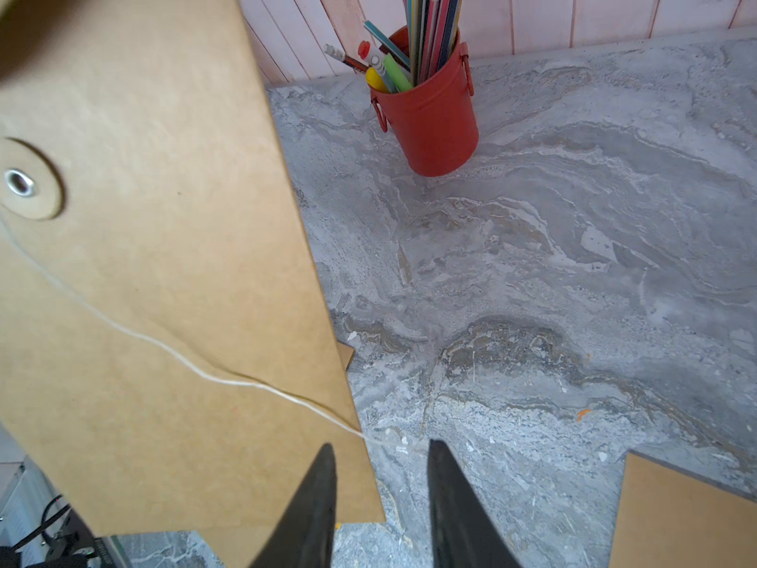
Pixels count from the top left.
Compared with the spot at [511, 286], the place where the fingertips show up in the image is lower.
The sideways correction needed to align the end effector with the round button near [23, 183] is 0.12 m to the left.
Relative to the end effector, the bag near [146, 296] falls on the left.
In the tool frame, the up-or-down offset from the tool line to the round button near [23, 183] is 0.07 m up.
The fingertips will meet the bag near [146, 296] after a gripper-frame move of 0.09 m to the left, 0.03 m up and 0.04 m forward.
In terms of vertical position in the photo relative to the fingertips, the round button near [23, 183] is further up.
